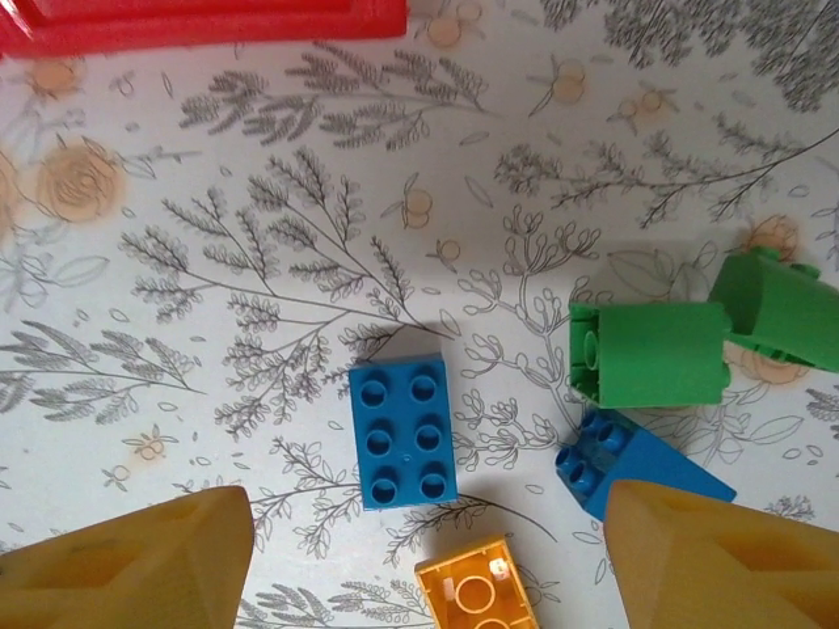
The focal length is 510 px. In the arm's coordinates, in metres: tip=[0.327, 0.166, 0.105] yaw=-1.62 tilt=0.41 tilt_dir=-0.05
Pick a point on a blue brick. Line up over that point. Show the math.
Blue brick: at (400, 396)
Going straight down, the gripper lands at: (426, 417)
Error right in the image ≈ -0.008 m
Error up in the image ≈ 0.008 m
Image right, in the arm's axes = (cos(yaw), sin(yaw)) = (cos(-1.62), sin(-1.62)) = (-0.049, -0.999)
Image up, in the arm's axes = (-sin(yaw), cos(yaw)) = (0.999, -0.049)
Move = error right × image right + error up × image up = -0.008 × (-0.049, -0.999) + 0.008 × (0.999, -0.049) = (0.008, 0.008) m
Goal = tip + move = (0.327, 0.166) + (0.008, 0.008) = (0.335, 0.174) m
Distance to move = √(0.008² + 0.008²) = 0.011 m
Lined up before moving (within 0.02 m)? 0.011 < 0.02, so yes
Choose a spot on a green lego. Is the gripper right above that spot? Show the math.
Green lego: at (643, 354)
Going straight down, the gripper lands at: (426, 417)
Error right in the image ≈ 0.066 m
Error up in the image ≈ 0.021 m
Image right, in the arm's axes = (cos(yaw), sin(yaw)) = (cos(-1.62), sin(-1.62)) = (-0.049, -0.999)
Image up, in the arm's axes = (-sin(yaw), cos(yaw)) = (0.999, -0.049)
Move = error right × image right + error up × image up = 0.066 × (-0.049, -0.999) + 0.021 × (0.999, -0.049) = (0.018, -0.067) m
Goal = tip + move = (0.327, 0.166) + (0.018, -0.067) = (0.345, 0.099) m
Distance to move = √(0.018² + (-0.067)²) = 0.069 m
Lined up (within 0.02 m)? 0.069 ≥ 0.02, so no
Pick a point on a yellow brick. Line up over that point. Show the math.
Yellow brick: at (473, 589)
Going straight down, the gripper lands at: (426, 417)
Error right in the image ≈ 0.015 m
Error up in the image ≈ -0.058 m
Image right, in the arm's axes = (cos(yaw), sin(yaw)) = (cos(-1.62), sin(-1.62)) = (-0.049, -0.999)
Image up, in the arm's axes = (-sin(yaw), cos(yaw)) = (0.999, -0.049)
Move = error right × image right + error up × image up = 0.015 × (-0.049, -0.999) + (-0.058) × (0.999, -0.049) = (-0.059, -0.012) m
Goal = tip + move = (0.327, 0.166) + (-0.059, -0.012) = (0.268, 0.154) m
Distance to move = √((-0.059)² + (-0.012)²) = 0.060 m
Lined up before moving (within 0.02 m)? 0.060 ≥ 0.02, so no
